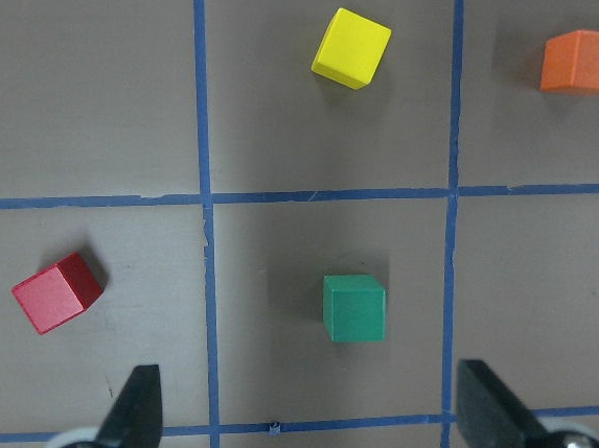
<question>If the red block seen at column 63, row 290 slides left in the image, does the sideways gap between it and the green cube seen at column 353, row 299 get smaller?</question>
<answer>No</answer>
<question>If the robot turned its wrist camera as little as possible so that the red block seen at column 63, row 290 just slipped out of view, would it turn left or right?</question>
<answer>Right</answer>
<question>In the camera image, does the green cube seen at column 353, row 299 fail to be on the gripper's right?</question>
<answer>No</answer>
